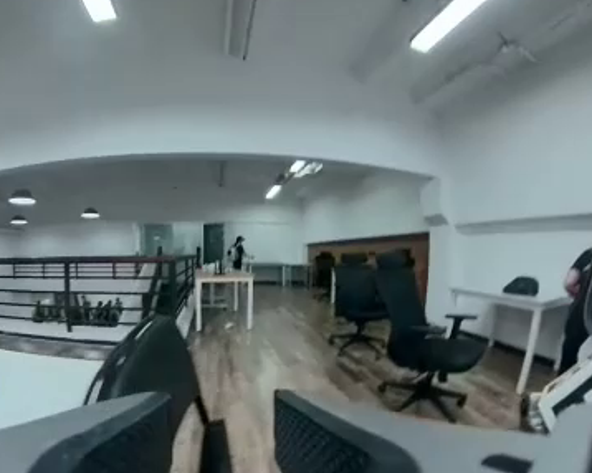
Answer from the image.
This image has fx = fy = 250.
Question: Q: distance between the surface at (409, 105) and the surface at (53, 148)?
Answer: ~4.78 metres.

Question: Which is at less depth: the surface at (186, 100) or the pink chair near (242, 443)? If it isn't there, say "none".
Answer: none

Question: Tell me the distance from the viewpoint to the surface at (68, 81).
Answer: ~2.08 metres.

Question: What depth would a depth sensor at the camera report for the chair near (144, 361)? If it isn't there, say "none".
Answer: ~0.21 metres.

